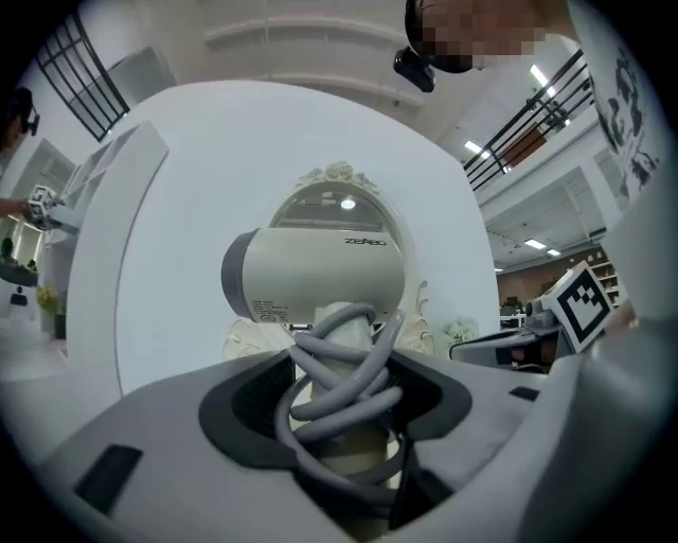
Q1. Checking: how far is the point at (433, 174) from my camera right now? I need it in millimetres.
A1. 736

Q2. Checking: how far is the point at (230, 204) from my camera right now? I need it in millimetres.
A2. 484

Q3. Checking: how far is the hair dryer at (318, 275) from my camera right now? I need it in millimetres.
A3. 104

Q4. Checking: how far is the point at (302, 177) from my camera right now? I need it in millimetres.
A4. 511

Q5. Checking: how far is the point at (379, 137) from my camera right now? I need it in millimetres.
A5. 709

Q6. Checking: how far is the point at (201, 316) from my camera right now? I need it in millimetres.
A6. 398

